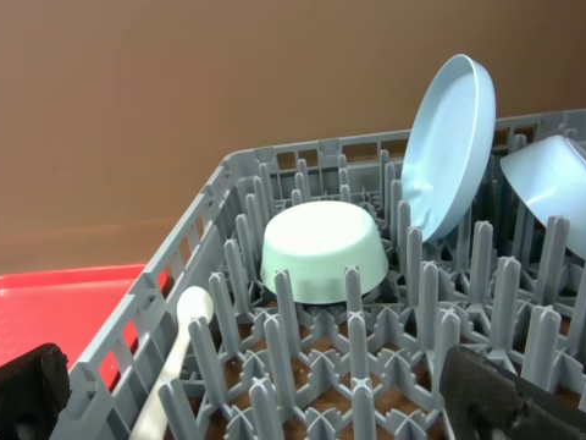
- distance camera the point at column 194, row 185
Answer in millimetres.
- about 638 mm
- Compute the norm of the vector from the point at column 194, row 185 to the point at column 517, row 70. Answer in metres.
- about 0.483 m
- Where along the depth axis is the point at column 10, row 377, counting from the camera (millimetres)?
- about 69 mm
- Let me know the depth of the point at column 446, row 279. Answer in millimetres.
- about 385 mm
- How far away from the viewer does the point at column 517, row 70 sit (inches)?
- about 21.4 in
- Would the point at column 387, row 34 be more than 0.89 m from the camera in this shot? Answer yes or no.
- no
